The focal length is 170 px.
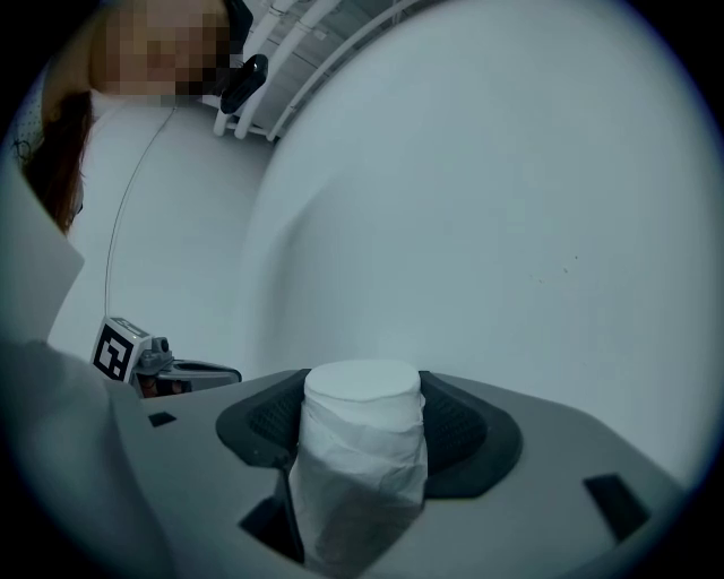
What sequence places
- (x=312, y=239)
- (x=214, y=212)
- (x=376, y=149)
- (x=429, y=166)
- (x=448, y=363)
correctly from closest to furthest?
(x=448, y=363) → (x=429, y=166) → (x=376, y=149) → (x=312, y=239) → (x=214, y=212)

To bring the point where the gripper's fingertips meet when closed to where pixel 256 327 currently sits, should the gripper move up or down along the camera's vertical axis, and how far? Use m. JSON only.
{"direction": "down", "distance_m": 0.053}

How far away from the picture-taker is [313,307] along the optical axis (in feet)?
0.692

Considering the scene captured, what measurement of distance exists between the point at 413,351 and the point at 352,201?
168 mm

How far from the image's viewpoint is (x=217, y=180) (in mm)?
845

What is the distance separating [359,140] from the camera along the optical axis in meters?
0.202

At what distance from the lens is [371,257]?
0.499 ft

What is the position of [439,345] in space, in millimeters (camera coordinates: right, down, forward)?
(49, 36, 100)

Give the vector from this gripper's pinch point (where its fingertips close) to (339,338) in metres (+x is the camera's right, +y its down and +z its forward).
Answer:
(-0.016, -0.002, 0.061)

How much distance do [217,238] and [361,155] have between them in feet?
3.643

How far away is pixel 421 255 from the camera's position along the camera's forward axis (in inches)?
4.63

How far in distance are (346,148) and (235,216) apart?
110.8cm

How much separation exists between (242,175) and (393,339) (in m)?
1.511

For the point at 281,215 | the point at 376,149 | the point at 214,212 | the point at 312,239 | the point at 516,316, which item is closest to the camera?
the point at 516,316

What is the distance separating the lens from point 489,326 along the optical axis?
0.267ft

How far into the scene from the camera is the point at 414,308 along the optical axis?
116 mm

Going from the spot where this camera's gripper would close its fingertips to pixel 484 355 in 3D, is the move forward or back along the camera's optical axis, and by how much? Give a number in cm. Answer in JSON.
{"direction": "back", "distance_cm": 2.6}

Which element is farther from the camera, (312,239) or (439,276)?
(312,239)

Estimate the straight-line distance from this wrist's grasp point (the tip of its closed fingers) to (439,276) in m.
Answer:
0.084

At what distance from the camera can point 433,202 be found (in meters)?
0.114

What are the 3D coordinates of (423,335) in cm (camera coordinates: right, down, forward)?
(4.1, 3.2, 10.9)

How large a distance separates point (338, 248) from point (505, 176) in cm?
16.5

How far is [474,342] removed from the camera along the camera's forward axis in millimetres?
86

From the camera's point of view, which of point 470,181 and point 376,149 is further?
point 376,149

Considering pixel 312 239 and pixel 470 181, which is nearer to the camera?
pixel 470 181

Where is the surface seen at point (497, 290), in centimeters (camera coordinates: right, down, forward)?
(7.5, 0.1, 8.1)

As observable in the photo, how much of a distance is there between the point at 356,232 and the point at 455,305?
119mm
